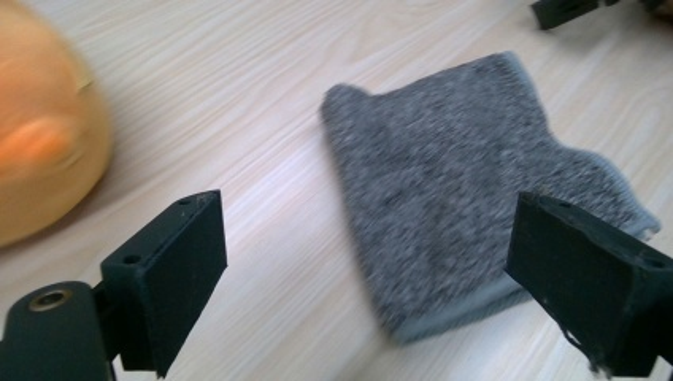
| point (545, 151) distance from lens | 19 cm |
| point (291, 54) distance from lens | 26 cm |
| point (410, 229) distance from lens | 17 cm |
| point (69, 118) distance from lens | 15 cm |
